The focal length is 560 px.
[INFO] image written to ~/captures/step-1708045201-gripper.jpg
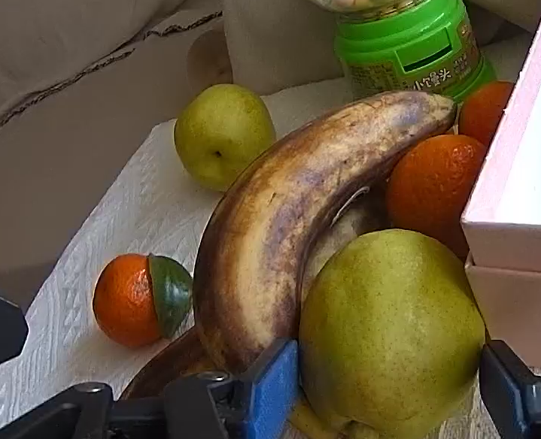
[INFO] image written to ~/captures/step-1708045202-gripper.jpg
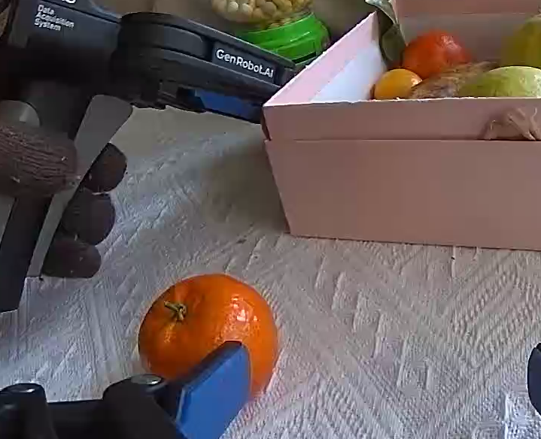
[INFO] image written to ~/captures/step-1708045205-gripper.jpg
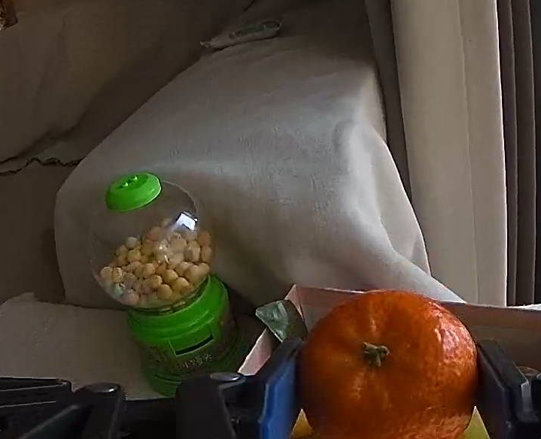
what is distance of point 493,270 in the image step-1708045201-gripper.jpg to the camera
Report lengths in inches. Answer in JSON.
{"value_in": 5.6}
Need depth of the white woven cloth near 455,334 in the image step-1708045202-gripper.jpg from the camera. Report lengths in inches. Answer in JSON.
{"value_in": 7.4}
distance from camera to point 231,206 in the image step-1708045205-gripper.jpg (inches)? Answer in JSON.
{"value_in": 14.3}
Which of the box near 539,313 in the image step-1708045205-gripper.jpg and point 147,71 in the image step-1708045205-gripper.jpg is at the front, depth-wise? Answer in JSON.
{"value": "box near 539,313 in the image step-1708045205-gripper.jpg"}
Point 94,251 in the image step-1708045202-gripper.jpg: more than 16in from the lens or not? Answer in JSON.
{"value": false}
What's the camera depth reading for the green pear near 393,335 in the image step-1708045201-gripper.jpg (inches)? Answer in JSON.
{"value_in": 5.7}
